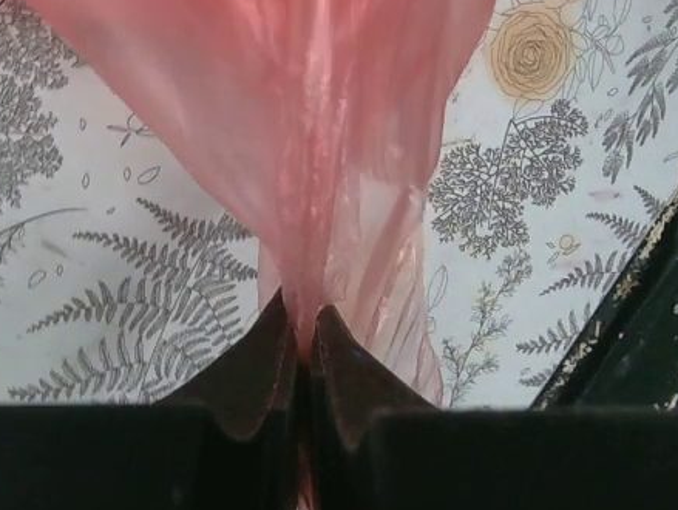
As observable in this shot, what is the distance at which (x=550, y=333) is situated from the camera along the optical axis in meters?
0.308

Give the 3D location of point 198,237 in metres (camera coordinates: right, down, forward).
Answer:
(-0.057, -0.007, 0.244)

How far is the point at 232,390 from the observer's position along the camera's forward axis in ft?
0.276

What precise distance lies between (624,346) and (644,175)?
9.4cm

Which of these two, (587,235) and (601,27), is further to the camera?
(587,235)

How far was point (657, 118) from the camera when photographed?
289 mm

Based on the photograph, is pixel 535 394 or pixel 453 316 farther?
pixel 535 394

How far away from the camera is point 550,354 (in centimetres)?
31.2

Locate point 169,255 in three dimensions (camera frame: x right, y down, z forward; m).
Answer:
(-0.069, 0.000, 0.243)

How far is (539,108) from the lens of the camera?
0.270m

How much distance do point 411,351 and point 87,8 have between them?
0.196m

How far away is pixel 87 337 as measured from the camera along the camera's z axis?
0.800 ft

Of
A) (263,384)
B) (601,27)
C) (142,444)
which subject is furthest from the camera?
(601,27)

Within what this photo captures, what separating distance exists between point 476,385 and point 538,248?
0.074 m

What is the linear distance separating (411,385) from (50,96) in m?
0.199

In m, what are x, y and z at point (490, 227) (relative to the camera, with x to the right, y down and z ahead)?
(0.069, -0.013, 0.281)

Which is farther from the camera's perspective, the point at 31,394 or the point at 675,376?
the point at 675,376

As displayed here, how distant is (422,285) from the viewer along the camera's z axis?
0.915ft

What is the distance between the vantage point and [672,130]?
293mm

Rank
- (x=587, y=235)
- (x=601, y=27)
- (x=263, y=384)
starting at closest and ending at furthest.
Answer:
(x=263, y=384)
(x=601, y=27)
(x=587, y=235)

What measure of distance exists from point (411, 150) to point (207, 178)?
82 mm

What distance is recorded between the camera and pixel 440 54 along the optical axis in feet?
0.793

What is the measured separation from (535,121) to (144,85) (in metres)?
0.168
